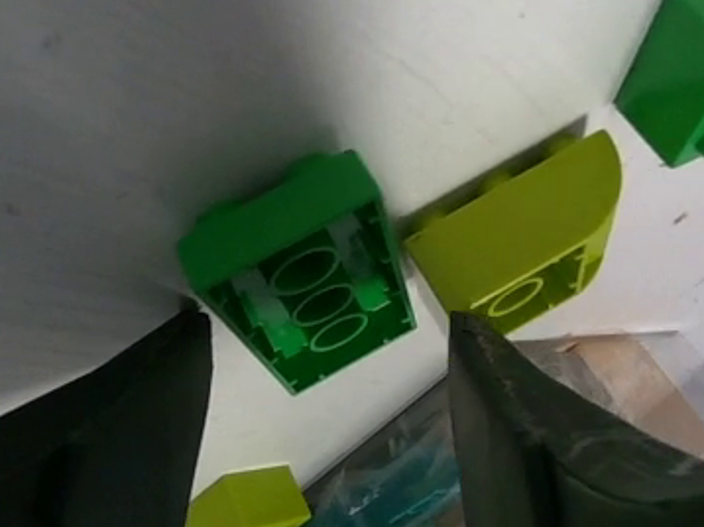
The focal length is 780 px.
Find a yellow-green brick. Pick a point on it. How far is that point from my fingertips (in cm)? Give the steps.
Where the fingertips would meet: at (325, 326), depth ≈ 14.9 cm
Yellow-green brick: at (514, 250), depth ≈ 15.2 cm
Ahead = object depth − fingertip depth = 15.2 − 14.9 = 0.3 cm
Right of the fingertips ≈ 3.7 cm
Down from the fingertips ≈ -1.5 cm
Distance = √(ahead² + right² + down²) = √(0.3² + 3.7² + (-1.5)²) = 4.0 cm
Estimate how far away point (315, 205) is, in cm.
11.8
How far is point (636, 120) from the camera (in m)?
0.158
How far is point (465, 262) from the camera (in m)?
0.154
